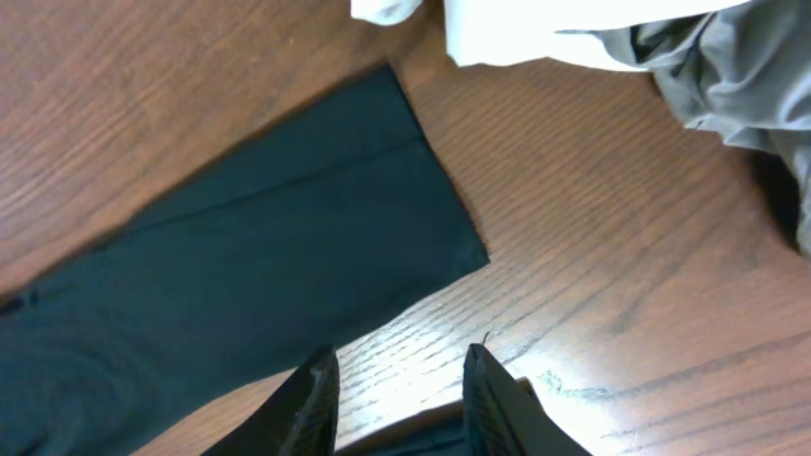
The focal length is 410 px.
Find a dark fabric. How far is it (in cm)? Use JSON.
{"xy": [313, 233], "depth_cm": 24.8}
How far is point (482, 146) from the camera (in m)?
0.229
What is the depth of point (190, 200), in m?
0.255
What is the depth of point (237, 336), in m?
0.265
